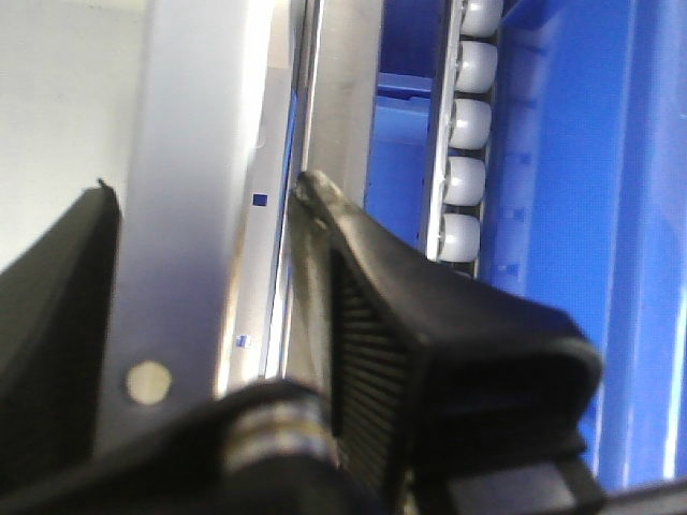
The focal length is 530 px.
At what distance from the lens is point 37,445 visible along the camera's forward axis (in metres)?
0.071

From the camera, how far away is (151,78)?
0.286 ft

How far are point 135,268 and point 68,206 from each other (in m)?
0.211

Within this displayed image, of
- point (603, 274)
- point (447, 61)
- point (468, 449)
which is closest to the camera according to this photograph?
point (468, 449)

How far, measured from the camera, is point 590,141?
7.68 inches

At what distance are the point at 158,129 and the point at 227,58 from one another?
0.016m

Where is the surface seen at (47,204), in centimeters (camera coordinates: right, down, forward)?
(-14.7, -1.8, 26.6)

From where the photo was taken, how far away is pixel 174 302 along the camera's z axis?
0.081 metres

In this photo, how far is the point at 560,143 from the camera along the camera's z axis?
0.226 m

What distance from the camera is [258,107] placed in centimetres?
9.1

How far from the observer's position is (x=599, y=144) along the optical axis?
0.187 meters

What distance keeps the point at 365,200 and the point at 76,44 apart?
0.171 m

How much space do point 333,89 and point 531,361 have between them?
0.685 feet

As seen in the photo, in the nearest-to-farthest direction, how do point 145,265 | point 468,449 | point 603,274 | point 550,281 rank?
point 468,449, point 145,265, point 603,274, point 550,281

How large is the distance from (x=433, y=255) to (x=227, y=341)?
219 mm

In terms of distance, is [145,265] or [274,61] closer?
[145,265]

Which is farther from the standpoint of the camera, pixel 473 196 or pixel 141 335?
pixel 473 196

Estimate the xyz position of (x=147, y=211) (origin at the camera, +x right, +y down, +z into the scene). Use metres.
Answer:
(-0.031, -0.005, 0.085)

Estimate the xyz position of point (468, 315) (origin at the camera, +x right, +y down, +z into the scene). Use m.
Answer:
(0.015, 0.009, 0.064)

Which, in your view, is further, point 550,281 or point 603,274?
point 550,281

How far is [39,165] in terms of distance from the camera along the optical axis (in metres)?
0.267

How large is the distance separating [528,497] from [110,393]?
55 mm

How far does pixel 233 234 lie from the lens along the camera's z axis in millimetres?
88
